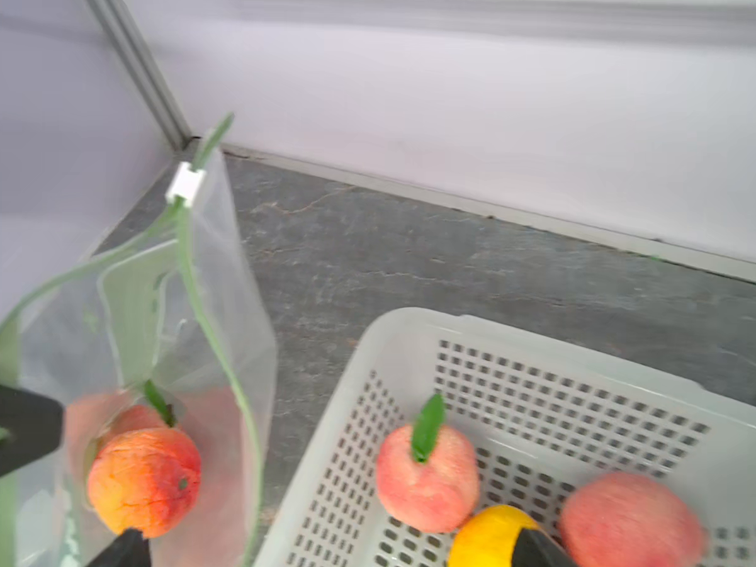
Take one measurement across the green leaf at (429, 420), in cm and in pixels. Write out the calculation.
Real size ≈ 4.8 cm
Edges: (416, 461), (438, 394)
Size in pixels = √((438 − 416)² + (461 − 394)²) = 71 px
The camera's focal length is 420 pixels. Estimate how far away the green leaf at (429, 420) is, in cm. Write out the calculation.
Depth = focal length × real size / size in pixels = 420 × 4.8 / 71 = 28.4 cm
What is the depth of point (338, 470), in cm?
29.5
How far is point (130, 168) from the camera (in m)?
0.661
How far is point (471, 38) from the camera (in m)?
0.379
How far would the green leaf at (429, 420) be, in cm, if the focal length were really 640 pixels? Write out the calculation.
Depth = focal length × real size / size in pixels = 640 × 4.8 / 71 = 43.3 cm
